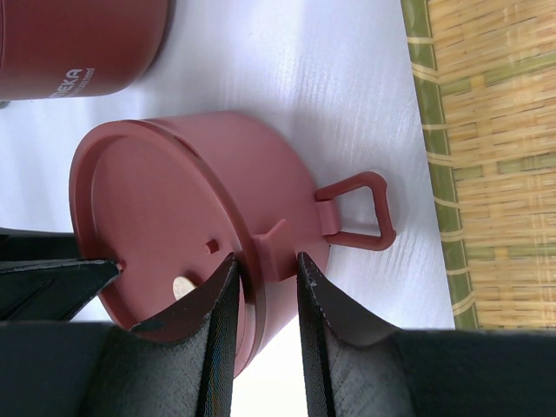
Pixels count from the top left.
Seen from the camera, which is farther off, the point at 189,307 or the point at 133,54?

point at 133,54

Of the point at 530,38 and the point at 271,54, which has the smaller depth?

point at 530,38

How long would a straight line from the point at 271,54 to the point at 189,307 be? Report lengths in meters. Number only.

0.140

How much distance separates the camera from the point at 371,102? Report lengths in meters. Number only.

0.154

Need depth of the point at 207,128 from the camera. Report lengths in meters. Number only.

0.161

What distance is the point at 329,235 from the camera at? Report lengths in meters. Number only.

0.176

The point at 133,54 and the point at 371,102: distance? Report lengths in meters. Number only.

0.138

